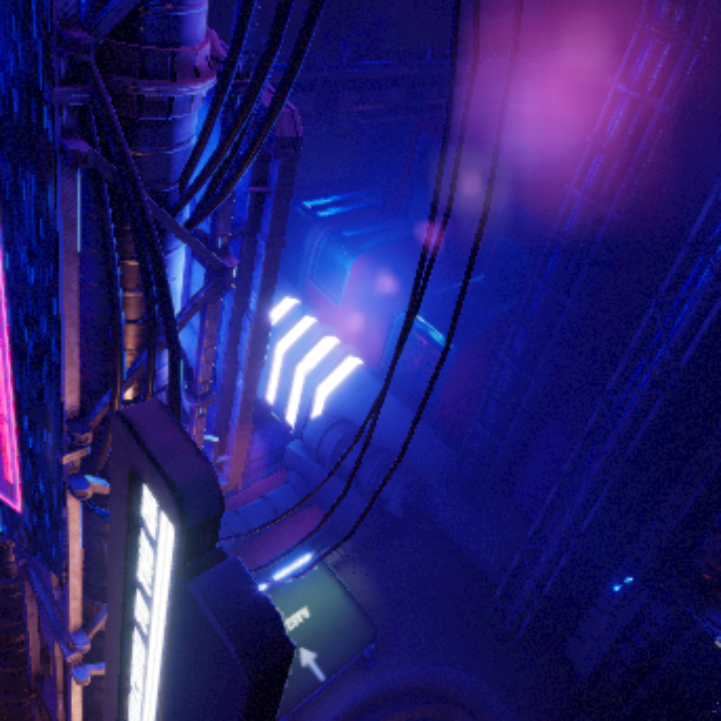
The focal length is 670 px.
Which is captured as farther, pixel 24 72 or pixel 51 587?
pixel 51 587

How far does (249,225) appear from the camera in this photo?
29.2ft

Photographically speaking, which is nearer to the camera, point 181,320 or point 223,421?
point 181,320

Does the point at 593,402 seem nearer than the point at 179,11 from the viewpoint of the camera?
No

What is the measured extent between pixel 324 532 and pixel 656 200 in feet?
91.8

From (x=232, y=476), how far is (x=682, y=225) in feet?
106

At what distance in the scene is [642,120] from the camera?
26.6 metres

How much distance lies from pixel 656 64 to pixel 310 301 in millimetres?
31352

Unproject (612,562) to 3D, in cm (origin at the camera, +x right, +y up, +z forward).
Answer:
(1189, -919, 3242)

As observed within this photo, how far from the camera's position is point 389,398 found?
4588 centimetres

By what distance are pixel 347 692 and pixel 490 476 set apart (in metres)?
12.9

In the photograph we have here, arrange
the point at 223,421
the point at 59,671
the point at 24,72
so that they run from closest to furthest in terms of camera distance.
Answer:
1. the point at 24,72
2. the point at 223,421
3. the point at 59,671

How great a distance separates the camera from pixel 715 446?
26.4 meters

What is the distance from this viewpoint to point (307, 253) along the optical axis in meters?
49.7

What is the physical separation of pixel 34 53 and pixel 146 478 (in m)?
4.36

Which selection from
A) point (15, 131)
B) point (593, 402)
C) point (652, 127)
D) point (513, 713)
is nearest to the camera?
point (15, 131)

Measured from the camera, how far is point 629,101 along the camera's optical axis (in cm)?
2608

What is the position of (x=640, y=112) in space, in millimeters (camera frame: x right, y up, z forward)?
(11722, 10400, 26214)

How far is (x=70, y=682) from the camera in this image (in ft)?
43.7

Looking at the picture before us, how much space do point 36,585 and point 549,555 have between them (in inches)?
990

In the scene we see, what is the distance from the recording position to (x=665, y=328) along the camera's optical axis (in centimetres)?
2573

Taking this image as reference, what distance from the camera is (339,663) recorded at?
114 feet

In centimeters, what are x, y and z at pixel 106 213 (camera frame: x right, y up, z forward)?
(-270, 161, 723)
